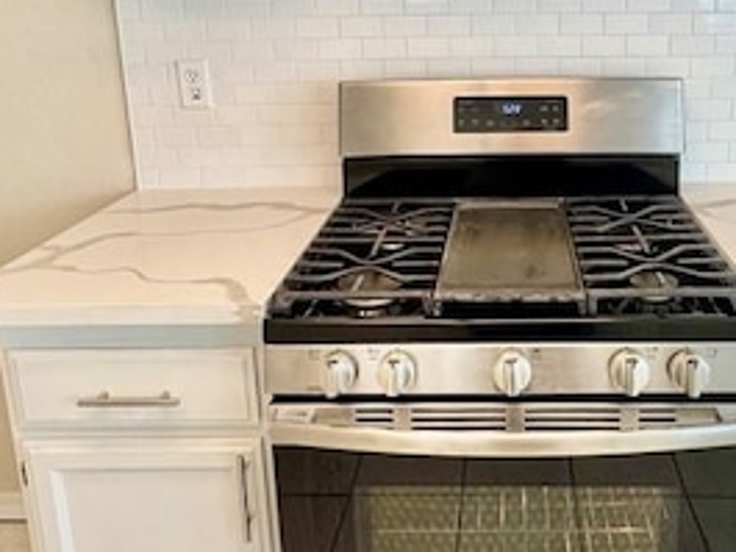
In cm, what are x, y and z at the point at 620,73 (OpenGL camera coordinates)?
(58, 46, -167)

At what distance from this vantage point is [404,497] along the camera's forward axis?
1293mm

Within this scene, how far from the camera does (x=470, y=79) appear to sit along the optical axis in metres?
1.67

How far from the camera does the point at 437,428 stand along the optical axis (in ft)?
4.08

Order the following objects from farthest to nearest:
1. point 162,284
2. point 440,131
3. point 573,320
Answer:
point 440,131 → point 162,284 → point 573,320

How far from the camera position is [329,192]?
73.1 inches

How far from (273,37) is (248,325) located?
78 cm

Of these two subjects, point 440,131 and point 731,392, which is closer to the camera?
point 731,392

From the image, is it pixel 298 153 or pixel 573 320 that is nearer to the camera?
pixel 573 320

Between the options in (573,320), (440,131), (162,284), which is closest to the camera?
(573,320)

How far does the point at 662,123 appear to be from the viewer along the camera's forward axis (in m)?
1.62

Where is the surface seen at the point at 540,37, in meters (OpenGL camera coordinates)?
(0.40, 0.55, -1.68)

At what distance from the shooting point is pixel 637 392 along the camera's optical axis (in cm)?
117

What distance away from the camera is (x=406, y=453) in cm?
125

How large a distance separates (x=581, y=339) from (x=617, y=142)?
0.65m

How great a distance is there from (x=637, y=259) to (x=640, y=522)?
421 millimetres

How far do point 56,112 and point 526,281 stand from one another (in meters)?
1.28

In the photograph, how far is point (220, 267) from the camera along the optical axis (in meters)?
1.44

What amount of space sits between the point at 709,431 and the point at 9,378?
114cm

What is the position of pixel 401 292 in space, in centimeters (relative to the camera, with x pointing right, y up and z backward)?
(6, -2, -126)

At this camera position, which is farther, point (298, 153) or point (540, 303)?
point (298, 153)

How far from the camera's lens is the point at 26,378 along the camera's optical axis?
144 cm

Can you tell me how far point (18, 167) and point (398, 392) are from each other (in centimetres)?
127
